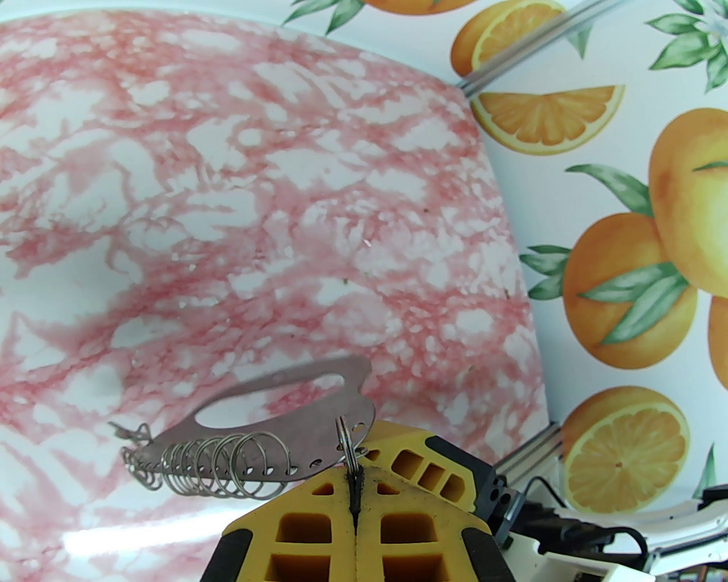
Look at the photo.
Operator: For the pink marble table at (285, 170) and point (89, 460), whose distance to the camera is larger?
Robot: pink marble table at (285, 170)
Operator: Tell me the distance between the pink marble table at (285, 170) and point (89, 460). [inches]
Robot: 14.3
Operator: Work out how far point (653, 306) is from point (633, 490). [inches]
Robot: 13.7
Operator: depth of point (367, 113)
[inches]
Robot: 20.5
